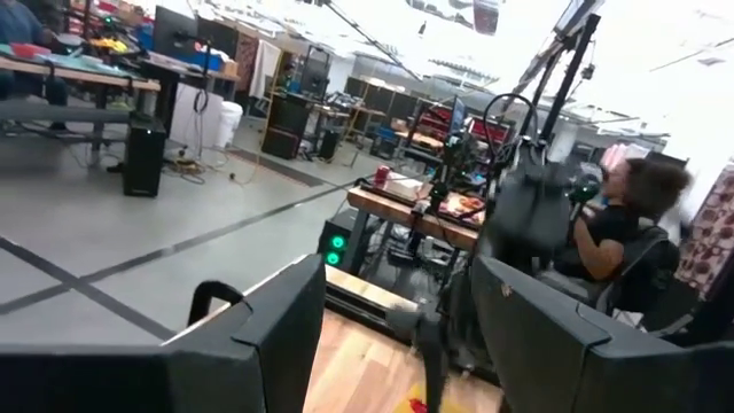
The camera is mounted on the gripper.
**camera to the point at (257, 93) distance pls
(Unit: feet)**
18.5

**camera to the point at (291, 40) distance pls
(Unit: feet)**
18.1

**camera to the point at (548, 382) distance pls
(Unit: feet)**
0.2

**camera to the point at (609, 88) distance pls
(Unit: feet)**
14.8

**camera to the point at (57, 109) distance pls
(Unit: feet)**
9.9

